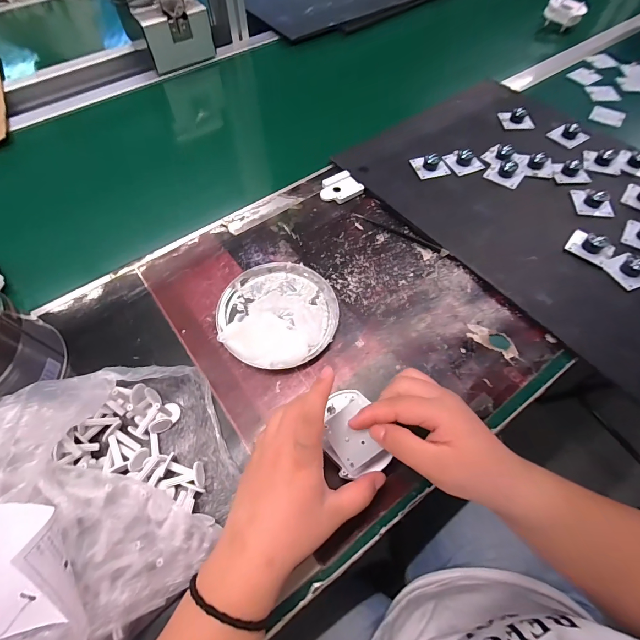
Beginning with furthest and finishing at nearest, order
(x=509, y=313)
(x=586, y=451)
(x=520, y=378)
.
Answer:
(x=586, y=451) → (x=509, y=313) → (x=520, y=378)

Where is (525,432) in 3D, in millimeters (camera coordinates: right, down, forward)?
(657, 361, 1117)

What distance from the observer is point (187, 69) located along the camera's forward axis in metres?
0.65

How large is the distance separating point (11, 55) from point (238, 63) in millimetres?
1091

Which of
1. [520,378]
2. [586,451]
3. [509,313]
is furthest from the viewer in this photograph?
[586,451]

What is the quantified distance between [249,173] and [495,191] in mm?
762

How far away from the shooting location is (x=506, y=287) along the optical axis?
39.1 cm

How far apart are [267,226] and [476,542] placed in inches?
19.10

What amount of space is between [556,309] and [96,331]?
497 millimetres

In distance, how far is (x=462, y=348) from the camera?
356 mm

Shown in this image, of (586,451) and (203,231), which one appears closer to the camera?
(203,231)

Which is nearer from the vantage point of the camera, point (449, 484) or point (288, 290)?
point (449, 484)

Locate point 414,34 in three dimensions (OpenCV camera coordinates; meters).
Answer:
(0.215, -0.663, 0.799)

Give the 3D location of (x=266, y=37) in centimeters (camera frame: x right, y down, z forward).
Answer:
(-11.8, -60.3, 71.6)

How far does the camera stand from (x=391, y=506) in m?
0.28

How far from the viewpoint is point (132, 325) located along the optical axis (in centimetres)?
36.3

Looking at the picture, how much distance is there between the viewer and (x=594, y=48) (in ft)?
2.17

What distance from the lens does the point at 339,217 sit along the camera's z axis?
445 mm

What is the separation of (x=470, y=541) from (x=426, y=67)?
0.99 m

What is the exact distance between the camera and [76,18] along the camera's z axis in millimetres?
1208

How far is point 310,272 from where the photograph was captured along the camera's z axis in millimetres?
388

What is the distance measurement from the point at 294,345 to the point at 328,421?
9.6cm

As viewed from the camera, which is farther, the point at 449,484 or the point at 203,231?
the point at 203,231
